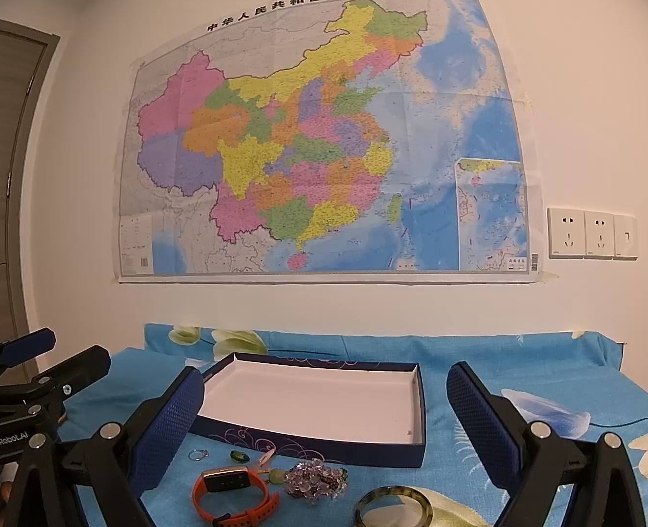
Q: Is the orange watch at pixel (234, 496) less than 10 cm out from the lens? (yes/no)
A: no
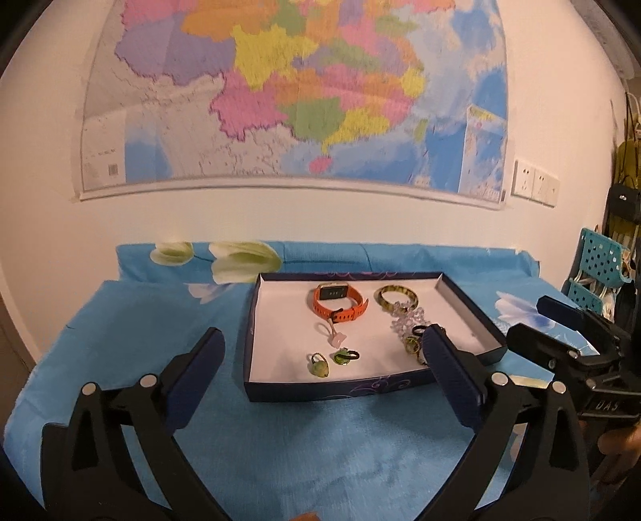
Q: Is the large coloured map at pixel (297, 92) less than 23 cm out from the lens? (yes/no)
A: no
